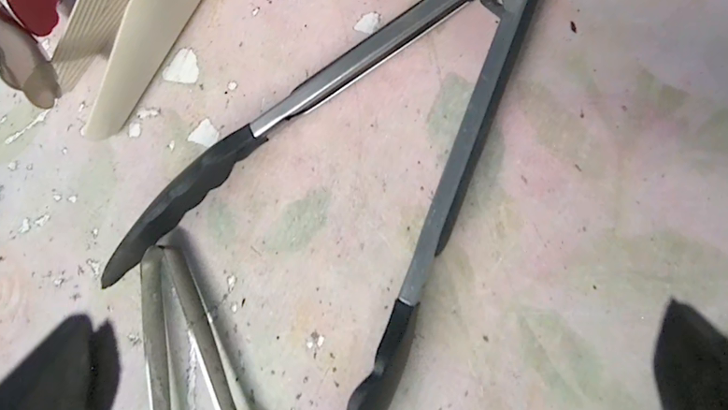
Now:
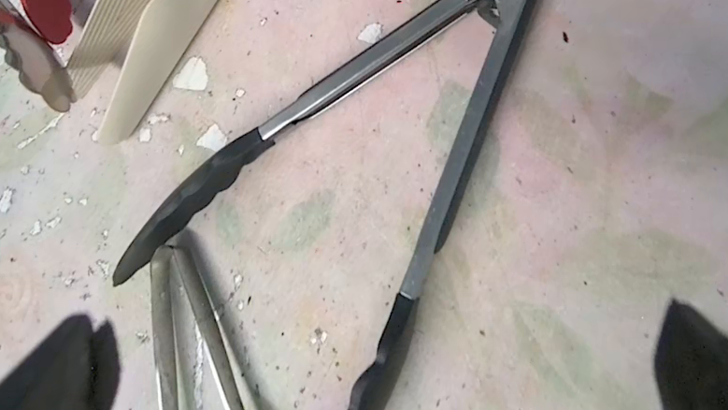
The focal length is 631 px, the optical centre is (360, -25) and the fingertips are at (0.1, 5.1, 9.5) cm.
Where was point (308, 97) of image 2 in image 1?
[303, 91]
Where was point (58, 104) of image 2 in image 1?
[41, 100]
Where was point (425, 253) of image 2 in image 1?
[426, 255]
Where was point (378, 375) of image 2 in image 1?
[377, 384]
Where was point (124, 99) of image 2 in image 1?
[112, 93]
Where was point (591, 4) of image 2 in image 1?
out of view
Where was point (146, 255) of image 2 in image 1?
[136, 254]
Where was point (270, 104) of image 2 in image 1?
[263, 98]
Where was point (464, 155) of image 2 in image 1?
[467, 152]
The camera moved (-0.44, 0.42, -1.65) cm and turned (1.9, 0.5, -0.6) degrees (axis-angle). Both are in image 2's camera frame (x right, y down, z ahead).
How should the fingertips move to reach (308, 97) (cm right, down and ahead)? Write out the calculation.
In image 1: (303, 91)
Lens distortion: small, but non-square pixels can throw off triangulation
Estimated depth ≈ 30.0 cm
Right of the camera ≈ -2.5 cm
Down from the camera ≈ 5.4 cm
Offset = (right, down, depth) - fingertips = (-2.5, 5.4, 30.0) - (0.1, 5.1, 9.5) = (-2.6, 0.3, 20.5) cm
Is that point where the fingertips would close? no
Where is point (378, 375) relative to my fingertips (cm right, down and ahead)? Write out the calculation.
In image 1: (377, 384)
Lens distortion: small
Without the rotation = (377, 384) rotated by (-1.9, -0.5, 0.6) degrees = (367, 414)
Shift in y = 414 - 375 = 39 px
Pixels from centre = 414 - (-25) = 439 px
Depth = (focal length · move down - pixels from centre · move ahead) / shift = (631 · 0.42 - 439 · (-1.65)) / 39 = (265.02 - (-724.35)) / 39 = 989.37 / 39 = 25.4 cm
Right of the camera ≈ 0.7 cm
Down from the camera ≈ 15.0 cm
Offset = (right, down, depth) - fingertips = (0.7, 15.0, 25.4) - (0.1, 5.1, 9.5) = (0.6, 9.9, 15.9) cm
Is that point where the fingertips would close? no
